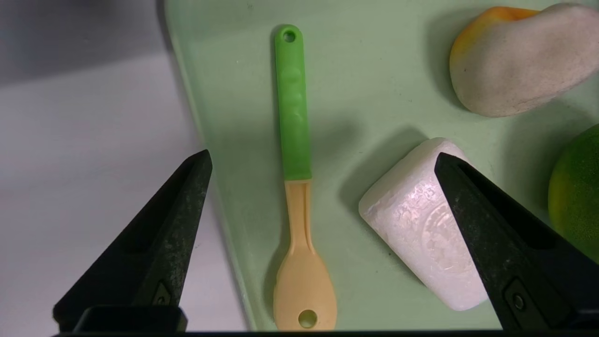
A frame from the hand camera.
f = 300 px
Q1. Need depth of pixel <131, 183> from the camera. [millimeters] Leave out the unit.
A1. 163

Q2. I want to know how far the spoon at pixel <294, 116> is from the camera. [millimeters] Leave out the unit.
A2. 156

Q3. Find the distance between pixel <456, 246> and the camera. [millimeters] Leave out the unit.
A3. 156

Q4. Would you say pixel <438, 279> sits under 90 mm away from the camera?
A4. nope

Q5. What distance is pixel <348, 106> from the camera at in millimeters? Leave out the unit.
A5. 166

Q6. Give me the range from the camera to pixel <427, 145>. [millimeters] Leave out the unit.
A6. 158

Q7. Find the distance between pixel <574, 301> and the camera. [millimeters] Leave out the unit.
A7. 62

